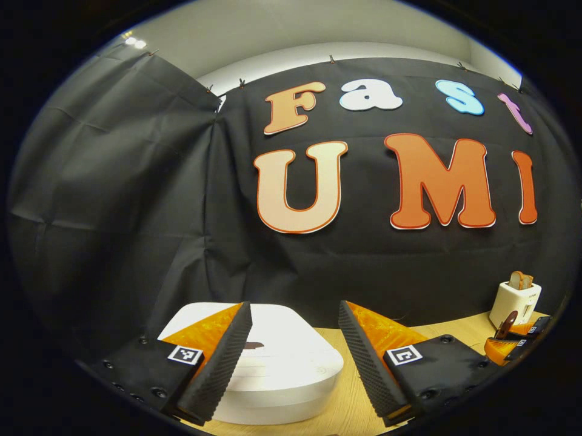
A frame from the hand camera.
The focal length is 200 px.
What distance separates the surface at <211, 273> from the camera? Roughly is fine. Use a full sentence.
The surface at <211, 273> lies at roughly 72 centimetres from the camera.
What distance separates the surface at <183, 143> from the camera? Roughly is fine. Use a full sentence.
The surface at <183, 143> lies at roughly 74 centimetres from the camera.
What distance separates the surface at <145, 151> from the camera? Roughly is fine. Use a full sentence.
The surface at <145, 151> lies at roughly 56 centimetres from the camera.
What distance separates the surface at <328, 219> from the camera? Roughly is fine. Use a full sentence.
The surface at <328, 219> lies at roughly 56 centimetres from the camera.
